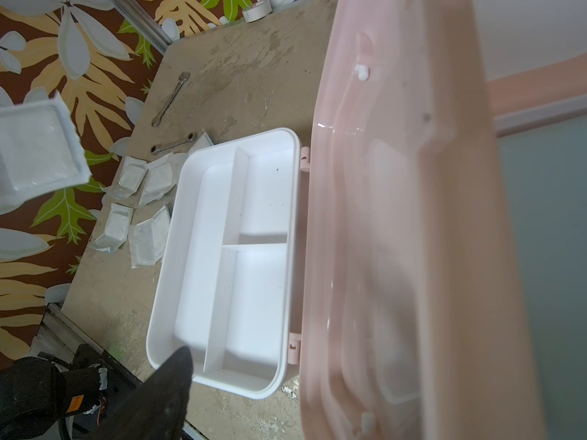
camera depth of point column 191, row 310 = 263 mm
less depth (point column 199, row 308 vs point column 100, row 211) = Point column 199, row 308
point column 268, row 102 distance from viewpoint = 457 mm
